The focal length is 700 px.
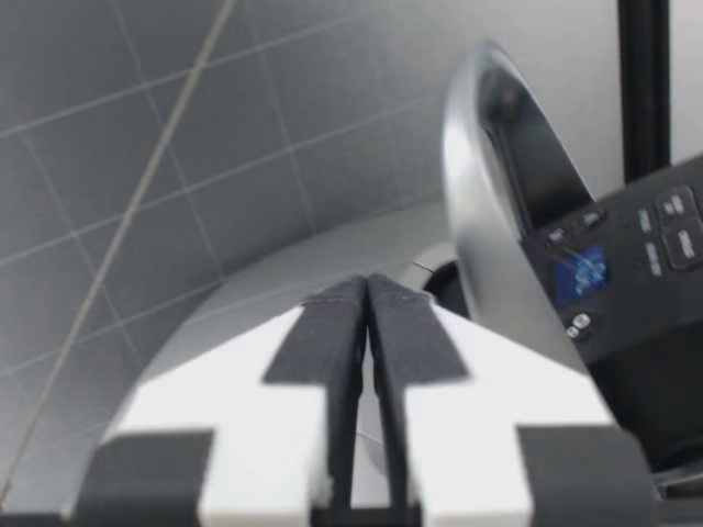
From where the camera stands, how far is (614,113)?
1.319ft

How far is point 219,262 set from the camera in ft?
1.105

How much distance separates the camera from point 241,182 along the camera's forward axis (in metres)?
0.323

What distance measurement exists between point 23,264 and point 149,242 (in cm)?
5.3

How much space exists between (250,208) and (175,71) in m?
0.072

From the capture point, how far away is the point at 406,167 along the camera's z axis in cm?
35.6

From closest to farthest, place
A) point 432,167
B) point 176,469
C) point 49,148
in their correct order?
point 176,469, point 49,148, point 432,167

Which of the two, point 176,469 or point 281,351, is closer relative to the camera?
point 176,469

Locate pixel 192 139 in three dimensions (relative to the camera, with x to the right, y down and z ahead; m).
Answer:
(-0.079, -0.052, 0.306)

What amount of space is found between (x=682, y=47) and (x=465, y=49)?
0.458ft

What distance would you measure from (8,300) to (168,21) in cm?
13.9

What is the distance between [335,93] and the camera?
322 mm

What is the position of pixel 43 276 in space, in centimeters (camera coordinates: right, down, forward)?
(-14.4, 0.7, 30.7)

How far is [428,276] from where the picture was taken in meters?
0.258

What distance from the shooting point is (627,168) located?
419 millimetres

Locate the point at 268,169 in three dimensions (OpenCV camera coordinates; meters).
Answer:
(-0.049, -0.042, 0.326)

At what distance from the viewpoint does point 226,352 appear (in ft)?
0.256

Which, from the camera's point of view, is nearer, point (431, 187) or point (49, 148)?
point (49, 148)

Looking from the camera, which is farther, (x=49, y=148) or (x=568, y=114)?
(x=568, y=114)

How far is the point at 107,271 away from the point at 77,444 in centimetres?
9.5

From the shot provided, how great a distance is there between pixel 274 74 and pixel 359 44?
0.136 ft

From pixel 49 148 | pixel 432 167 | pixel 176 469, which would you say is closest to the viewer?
pixel 176 469

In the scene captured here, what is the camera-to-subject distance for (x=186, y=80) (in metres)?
0.294
